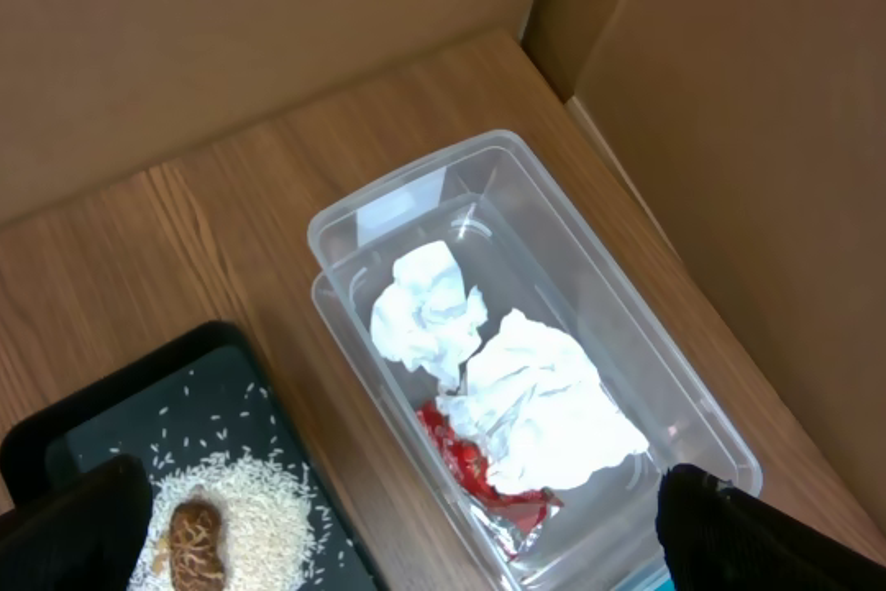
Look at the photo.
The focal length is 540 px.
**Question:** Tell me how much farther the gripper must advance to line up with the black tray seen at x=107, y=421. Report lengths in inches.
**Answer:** 10.0

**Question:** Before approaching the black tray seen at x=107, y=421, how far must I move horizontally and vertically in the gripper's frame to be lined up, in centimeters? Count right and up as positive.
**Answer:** -23.3, -19.4

